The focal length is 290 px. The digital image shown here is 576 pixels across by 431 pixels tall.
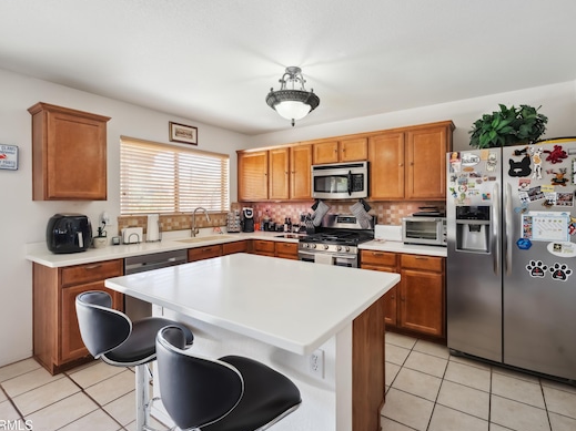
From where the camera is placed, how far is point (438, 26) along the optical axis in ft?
6.04

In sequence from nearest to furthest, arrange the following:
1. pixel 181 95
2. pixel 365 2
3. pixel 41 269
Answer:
pixel 365 2 → pixel 41 269 → pixel 181 95

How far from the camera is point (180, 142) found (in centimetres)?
408

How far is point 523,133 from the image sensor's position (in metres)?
2.29

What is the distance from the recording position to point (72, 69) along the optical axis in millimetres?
2662

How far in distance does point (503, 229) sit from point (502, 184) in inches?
14.8

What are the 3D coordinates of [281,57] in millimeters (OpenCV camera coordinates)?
(-42, -1273, 2313)

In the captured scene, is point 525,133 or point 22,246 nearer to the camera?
point 525,133

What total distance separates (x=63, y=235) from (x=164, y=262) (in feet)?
2.92

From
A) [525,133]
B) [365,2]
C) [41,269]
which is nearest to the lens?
[365,2]

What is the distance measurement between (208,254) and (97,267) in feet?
3.94

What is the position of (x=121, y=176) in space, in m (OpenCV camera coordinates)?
(-1.93, -0.46, 3.56)

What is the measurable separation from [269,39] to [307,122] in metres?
2.24

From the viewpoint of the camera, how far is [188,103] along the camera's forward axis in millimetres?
3509

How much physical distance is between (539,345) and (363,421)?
1.72 meters

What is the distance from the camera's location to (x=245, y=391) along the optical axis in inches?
44.8

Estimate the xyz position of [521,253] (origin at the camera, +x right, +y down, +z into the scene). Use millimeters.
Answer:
(1875, 303, 2188)

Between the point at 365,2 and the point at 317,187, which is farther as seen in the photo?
the point at 317,187

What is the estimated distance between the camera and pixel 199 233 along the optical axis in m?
4.35

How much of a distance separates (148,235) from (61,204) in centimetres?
89

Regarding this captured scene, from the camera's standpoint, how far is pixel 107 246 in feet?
10.8

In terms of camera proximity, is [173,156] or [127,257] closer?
[127,257]

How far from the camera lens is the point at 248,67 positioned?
2.51 m
